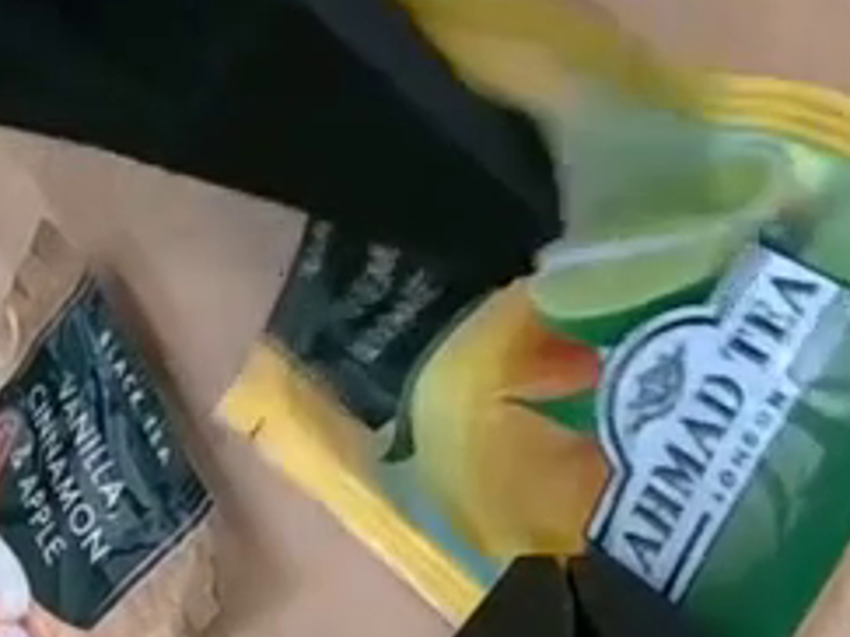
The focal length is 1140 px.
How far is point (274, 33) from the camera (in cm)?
10.5
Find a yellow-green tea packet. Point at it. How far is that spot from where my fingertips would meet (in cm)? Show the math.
Where the fingertips would meet: pixel (584, 594), depth ≈ 10.9 cm
Yellow-green tea packet: pixel (655, 407), depth ≈ 9.5 cm
Forward = object depth − fingertip depth = 9.5 − 10.9 = -1.4 cm
Right of the fingertips ≈ 0.5 cm
Down from the fingertips ≈ -1.8 cm
Straight-line distance = √(forward² + right² + down²) = √((-1.4)² + 0.5² + (-1.8)²) = 2.3 cm
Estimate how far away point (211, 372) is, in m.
0.127
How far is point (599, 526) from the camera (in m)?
0.096
